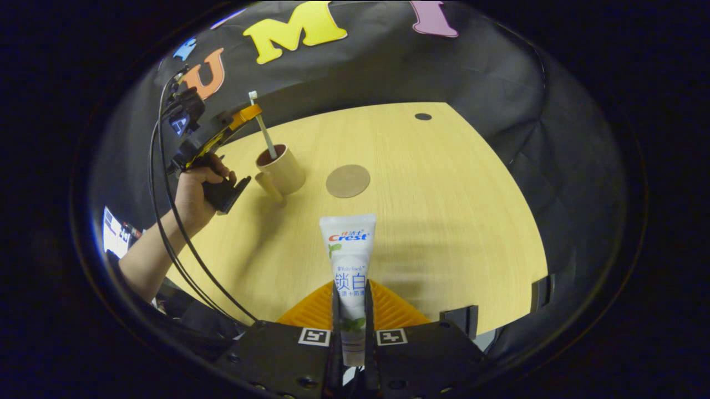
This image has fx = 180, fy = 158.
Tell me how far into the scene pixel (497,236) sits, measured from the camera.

Approximately 22.5 cm.

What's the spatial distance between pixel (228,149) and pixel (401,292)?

Approximately 94.3 cm.

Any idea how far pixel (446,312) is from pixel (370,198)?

Approximately 25.4 cm.

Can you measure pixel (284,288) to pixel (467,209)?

Approximately 34.4 cm.

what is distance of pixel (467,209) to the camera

Approximately 26.8 cm.

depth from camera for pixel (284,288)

Approximately 26.8 cm.

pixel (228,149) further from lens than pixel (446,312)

Yes.

